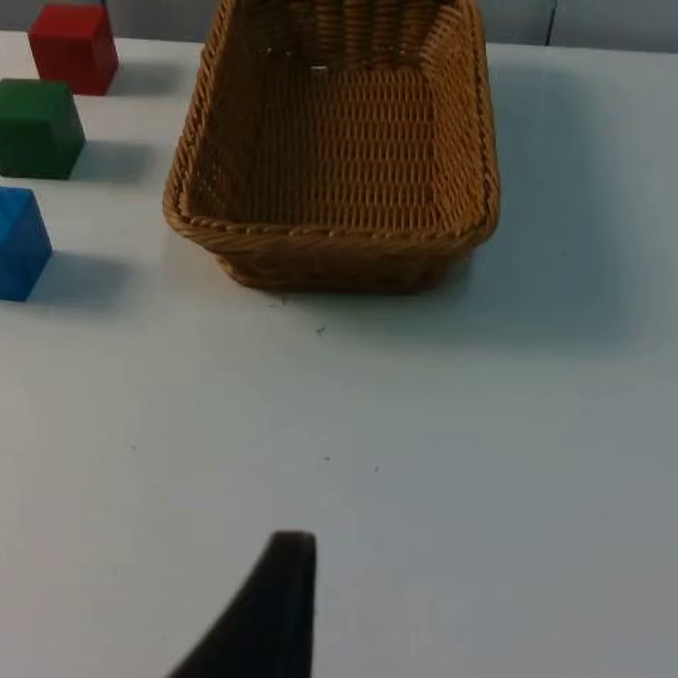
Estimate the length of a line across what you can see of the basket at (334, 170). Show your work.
True span: about 19.4 cm
Opposite edges: (178, 146), (493, 146)
Span in pixels = 493 - 178 = 315 px
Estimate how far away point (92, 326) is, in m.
0.524
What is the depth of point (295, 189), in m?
0.602
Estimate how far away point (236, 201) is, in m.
0.582
